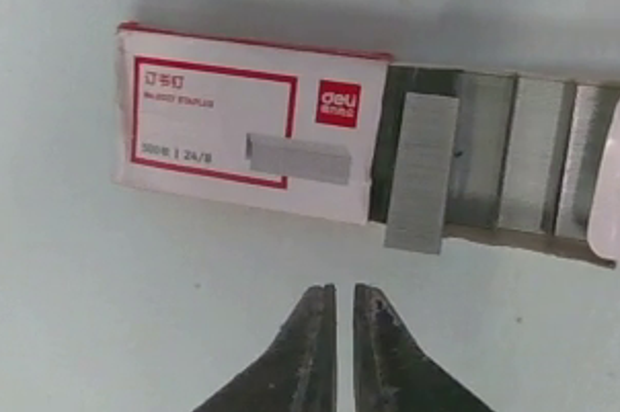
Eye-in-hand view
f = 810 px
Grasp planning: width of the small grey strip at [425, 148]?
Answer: ~12 millimeters
